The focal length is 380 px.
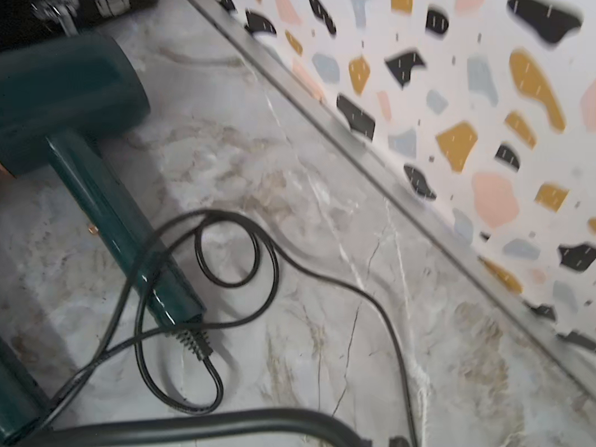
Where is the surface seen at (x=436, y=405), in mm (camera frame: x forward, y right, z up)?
(316, 125, -154)

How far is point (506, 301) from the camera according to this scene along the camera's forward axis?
0.376 meters

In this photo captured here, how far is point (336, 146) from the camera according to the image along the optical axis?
0.426 metres

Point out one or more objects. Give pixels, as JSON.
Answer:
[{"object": "cord", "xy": [200, 425]}]

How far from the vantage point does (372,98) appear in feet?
1.300

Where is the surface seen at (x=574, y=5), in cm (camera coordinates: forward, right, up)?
(21.4, 17.5, 13.1)

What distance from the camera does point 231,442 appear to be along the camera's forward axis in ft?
0.967

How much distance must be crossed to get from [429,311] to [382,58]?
9.13 inches

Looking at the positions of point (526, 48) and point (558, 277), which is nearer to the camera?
point (526, 48)

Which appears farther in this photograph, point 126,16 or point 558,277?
point 126,16

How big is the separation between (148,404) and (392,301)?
211 millimetres

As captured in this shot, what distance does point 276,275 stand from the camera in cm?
34.4

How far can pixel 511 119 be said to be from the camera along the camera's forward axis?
0.287m

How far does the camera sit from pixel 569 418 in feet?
1.048

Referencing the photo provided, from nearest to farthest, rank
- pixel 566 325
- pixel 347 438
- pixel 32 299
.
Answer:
pixel 347 438 < pixel 32 299 < pixel 566 325

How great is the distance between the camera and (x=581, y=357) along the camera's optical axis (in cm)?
36.0

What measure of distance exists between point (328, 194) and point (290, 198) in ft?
0.125

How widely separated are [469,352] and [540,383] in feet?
0.275
